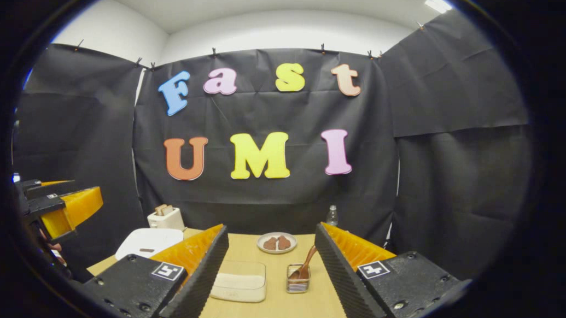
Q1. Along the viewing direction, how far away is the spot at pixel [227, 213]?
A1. 995 mm

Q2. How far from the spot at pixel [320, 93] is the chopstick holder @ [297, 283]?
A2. 1206 mm

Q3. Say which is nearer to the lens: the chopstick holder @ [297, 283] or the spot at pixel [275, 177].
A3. the chopstick holder @ [297, 283]

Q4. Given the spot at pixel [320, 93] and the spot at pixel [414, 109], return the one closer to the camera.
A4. the spot at pixel [414, 109]

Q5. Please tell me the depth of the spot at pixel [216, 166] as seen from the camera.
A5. 1029 mm

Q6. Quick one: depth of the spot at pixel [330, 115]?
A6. 1105 mm

